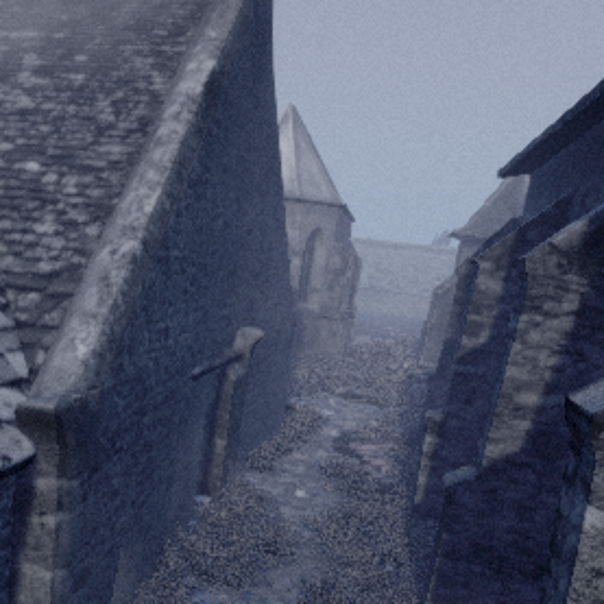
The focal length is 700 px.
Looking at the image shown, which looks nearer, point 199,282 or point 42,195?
point 42,195

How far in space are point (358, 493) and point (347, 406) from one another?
10081 millimetres

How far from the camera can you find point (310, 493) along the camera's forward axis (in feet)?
46.6

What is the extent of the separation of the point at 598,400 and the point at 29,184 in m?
6.49

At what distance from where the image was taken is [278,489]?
14.1 metres

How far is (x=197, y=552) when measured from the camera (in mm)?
9987

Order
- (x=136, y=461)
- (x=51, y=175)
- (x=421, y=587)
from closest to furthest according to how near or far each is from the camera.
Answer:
(x=136, y=461) < (x=51, y=175) < (x=421, y=587)

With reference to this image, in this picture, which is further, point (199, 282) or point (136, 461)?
point (199, 282)

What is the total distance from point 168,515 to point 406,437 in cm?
1023

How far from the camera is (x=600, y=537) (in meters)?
4.31

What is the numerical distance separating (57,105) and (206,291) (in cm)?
321

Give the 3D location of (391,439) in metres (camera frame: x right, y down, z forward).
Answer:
(2.28, 3.77, 18.94)

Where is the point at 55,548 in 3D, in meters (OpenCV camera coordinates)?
(-2.11, 2.11, 5.50)

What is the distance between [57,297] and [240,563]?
5186 mm

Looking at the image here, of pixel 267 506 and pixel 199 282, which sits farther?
pixel 267 506

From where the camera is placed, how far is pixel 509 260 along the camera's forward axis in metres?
12.7

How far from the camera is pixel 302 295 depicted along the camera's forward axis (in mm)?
35044

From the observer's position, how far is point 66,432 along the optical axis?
213 inches

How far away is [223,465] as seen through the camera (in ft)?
41.0

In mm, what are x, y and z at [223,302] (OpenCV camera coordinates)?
(-1399, 54, 11950)

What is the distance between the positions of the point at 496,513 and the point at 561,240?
127 inches

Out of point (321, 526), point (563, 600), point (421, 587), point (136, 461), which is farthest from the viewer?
point (321, 526)

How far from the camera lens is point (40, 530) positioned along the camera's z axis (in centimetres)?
547
